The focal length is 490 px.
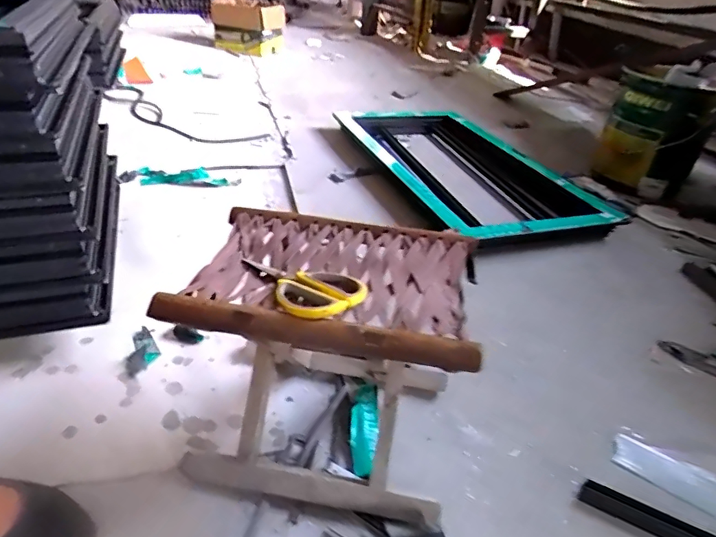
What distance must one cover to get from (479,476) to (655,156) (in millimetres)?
1243

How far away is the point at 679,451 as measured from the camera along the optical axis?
692 millimetres

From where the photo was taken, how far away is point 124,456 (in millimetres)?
623

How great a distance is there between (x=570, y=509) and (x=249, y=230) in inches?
21.04

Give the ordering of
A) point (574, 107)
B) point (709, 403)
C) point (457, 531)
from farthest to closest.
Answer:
point (574, 107)
point (709, 403)
point (457, 531)

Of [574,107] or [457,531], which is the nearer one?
[457,531]

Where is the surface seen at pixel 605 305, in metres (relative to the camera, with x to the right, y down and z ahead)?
(0.472, 0.070, 0.928)

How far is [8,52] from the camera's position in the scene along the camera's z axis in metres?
0.551

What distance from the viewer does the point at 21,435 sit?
24.73 inches

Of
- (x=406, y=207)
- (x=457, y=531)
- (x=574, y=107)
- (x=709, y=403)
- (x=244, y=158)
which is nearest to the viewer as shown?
(x=457, y=531)

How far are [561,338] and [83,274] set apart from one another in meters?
0.770

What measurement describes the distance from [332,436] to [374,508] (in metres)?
0.128

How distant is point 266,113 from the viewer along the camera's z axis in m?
1.843

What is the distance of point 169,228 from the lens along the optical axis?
128.2 cm

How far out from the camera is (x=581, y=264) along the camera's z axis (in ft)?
3.421

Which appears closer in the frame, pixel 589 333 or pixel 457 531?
pixel 457 531

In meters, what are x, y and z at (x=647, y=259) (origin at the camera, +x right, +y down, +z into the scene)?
(0.675, -0.022, 1.135)

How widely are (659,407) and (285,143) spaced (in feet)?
4.126

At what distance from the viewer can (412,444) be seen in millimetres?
668

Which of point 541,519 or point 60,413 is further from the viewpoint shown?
point 60,413

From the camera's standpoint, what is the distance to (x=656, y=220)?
1.321 meters

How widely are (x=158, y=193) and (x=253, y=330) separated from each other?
3.194 feet

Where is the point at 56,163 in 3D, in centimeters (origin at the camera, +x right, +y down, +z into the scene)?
(-39.9, -13.9, 64.5)
